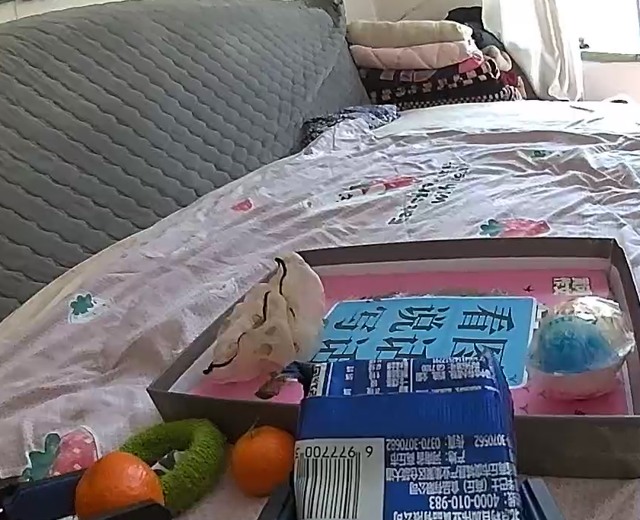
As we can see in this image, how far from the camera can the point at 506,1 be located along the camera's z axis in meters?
2.220

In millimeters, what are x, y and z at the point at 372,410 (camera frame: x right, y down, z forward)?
(12, 36, 107)

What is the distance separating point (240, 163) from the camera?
124.2 cm

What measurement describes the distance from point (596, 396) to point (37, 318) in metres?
0.670

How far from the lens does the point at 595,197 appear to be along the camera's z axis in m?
0.519

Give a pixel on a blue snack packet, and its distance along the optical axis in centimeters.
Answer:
(411,469), 9.4 centimeters

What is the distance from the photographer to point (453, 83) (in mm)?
1839

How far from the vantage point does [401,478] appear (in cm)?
9.4

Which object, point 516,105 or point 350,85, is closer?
point 516,105

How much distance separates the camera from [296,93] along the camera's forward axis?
1502mm

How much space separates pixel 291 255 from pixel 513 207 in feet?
0.999

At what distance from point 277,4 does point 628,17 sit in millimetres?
2531

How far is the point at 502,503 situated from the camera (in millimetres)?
84

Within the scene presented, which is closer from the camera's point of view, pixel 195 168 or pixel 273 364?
pixel 273 364

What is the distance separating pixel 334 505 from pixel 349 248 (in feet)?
1.197

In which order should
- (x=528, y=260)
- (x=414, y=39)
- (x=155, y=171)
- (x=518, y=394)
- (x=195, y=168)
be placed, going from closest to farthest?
(x=518, y=394) < (x=528, y=260) < (x=155, y=171) < (x=195, y=168) < (x=414, y=39)

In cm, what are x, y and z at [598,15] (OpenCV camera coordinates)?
(178.3, -187.5, 257.7)

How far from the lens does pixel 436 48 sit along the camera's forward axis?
5.878ft
